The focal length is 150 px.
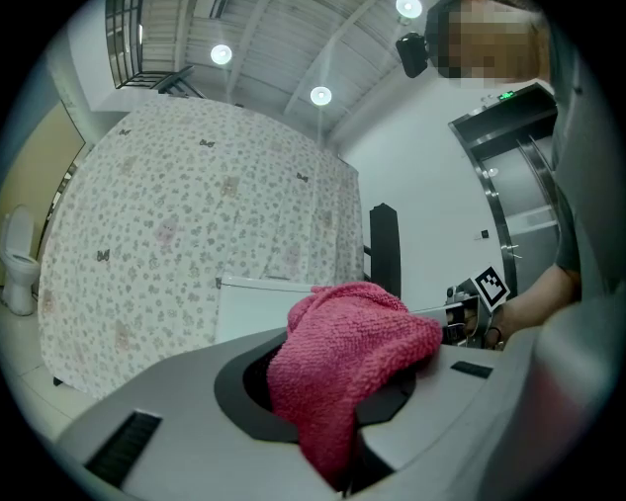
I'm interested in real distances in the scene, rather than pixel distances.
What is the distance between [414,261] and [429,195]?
1023 mm

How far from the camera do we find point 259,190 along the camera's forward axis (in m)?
0.73

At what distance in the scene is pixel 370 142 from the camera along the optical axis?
2875mm

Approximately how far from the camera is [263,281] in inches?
17.44

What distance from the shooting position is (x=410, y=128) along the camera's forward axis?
2.10 m

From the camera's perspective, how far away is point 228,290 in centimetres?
38.6

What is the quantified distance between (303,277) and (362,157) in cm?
340.2

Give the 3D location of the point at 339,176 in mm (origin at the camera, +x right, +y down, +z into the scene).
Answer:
(218, -609, 1131)

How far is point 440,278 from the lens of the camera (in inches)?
60.96

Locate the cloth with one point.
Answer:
(343, 369)

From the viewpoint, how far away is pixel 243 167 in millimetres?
703

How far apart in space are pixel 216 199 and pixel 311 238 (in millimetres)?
539

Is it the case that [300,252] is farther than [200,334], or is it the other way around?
[300,252]

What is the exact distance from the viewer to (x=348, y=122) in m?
3.56

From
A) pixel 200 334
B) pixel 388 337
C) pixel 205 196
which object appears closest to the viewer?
pixel 388 337

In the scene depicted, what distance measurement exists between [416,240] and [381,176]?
1.45m

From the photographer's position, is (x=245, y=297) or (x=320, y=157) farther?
(x=320, y=157)

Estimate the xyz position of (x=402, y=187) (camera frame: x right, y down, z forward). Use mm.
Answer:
(1500, -1066, 2171)
